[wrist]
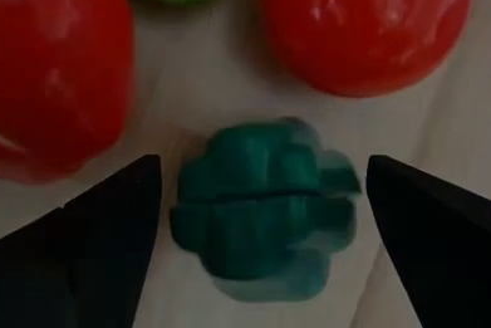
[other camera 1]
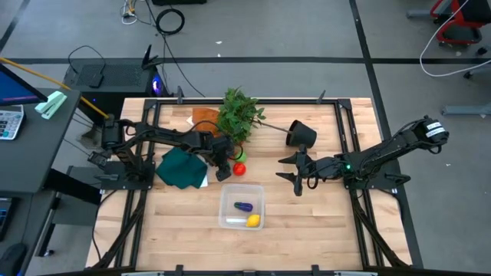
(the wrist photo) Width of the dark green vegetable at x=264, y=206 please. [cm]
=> 4.4
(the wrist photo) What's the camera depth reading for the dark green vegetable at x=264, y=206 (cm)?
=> 9.1
